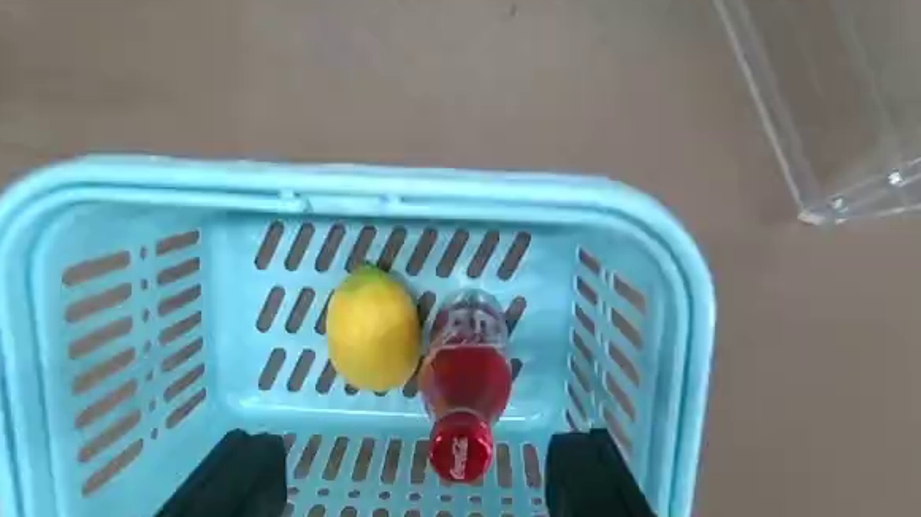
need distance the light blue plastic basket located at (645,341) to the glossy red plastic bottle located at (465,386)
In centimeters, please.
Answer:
8.9 cm.
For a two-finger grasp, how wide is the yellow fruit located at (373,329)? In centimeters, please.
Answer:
6.1 cm.
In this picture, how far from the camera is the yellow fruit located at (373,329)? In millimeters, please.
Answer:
392 mm.
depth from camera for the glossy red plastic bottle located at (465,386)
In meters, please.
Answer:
0.299 m.
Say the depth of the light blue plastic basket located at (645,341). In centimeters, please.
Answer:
29.1 cm.
